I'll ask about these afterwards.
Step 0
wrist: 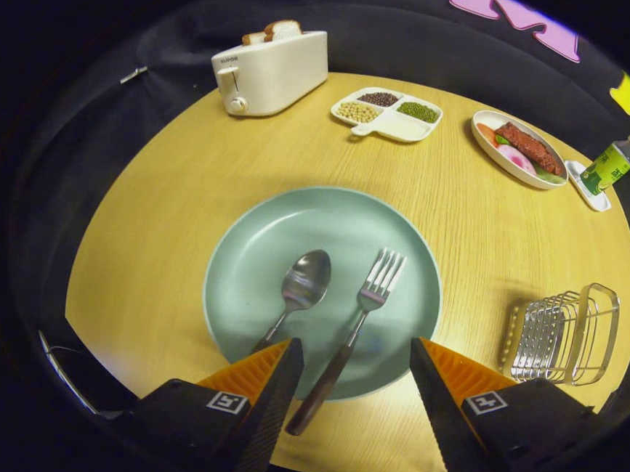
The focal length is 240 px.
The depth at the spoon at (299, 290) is 19.4 centimeters.
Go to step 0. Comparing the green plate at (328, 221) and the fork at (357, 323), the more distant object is the green plate.
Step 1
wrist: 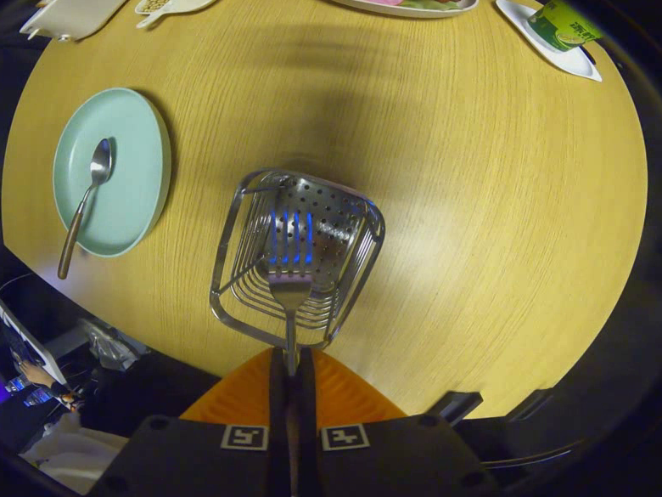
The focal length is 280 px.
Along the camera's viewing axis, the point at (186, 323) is 27.1 centimeters out.
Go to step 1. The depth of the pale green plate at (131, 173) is 22.2 centimeters.
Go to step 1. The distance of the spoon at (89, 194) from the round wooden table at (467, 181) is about 39.5 centimeters.
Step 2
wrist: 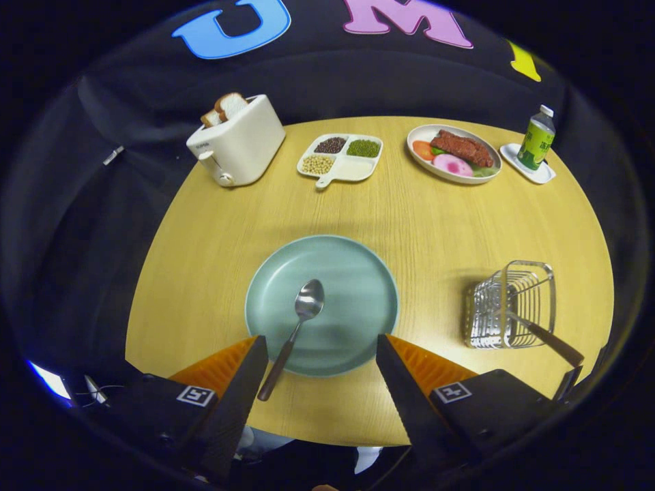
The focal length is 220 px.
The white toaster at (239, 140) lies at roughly 34.9 centimeters from the camera.
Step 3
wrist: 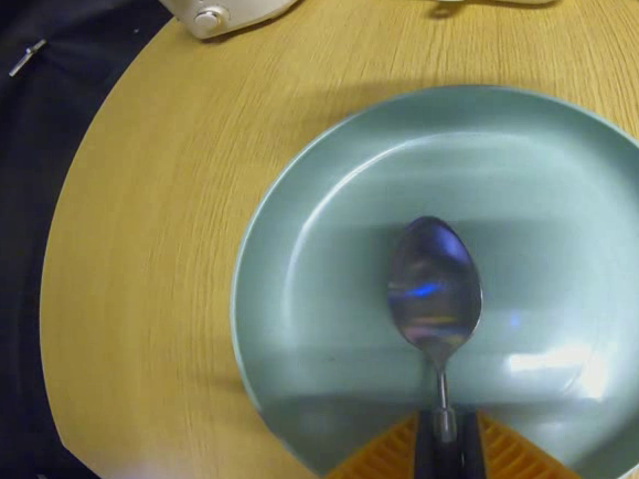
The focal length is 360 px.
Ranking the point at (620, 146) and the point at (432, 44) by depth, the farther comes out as the point at (432, 44).
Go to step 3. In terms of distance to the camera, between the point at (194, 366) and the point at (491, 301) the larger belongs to the point at (194, 366).
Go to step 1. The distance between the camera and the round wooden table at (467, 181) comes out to 20.7 centimeters.
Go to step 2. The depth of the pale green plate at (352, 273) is 28.8 centimeters.
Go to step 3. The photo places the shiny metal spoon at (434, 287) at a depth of 12.9 centimeters.
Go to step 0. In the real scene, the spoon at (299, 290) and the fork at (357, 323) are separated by 5.7 centimeters, point to point.
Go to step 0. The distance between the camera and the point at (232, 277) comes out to 20.7 centimeters.
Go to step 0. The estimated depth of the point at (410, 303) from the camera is 18.0 centimeters.
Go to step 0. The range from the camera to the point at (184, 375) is 17.3 centimeters.
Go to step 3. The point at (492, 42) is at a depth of 17.8 centimeters.
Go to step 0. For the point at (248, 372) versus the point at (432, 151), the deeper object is the point at (432, 151).
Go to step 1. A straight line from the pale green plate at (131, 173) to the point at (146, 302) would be 17.0 centimeters long.
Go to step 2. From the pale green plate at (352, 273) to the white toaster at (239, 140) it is 33.5 centimeters.
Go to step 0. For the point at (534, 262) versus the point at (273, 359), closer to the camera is the point at (273, 359).
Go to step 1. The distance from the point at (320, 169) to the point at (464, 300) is 18.4 centimeters.
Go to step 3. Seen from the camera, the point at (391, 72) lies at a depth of 19.6 centimeters.
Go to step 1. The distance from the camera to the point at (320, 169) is 21.5 centimeters.
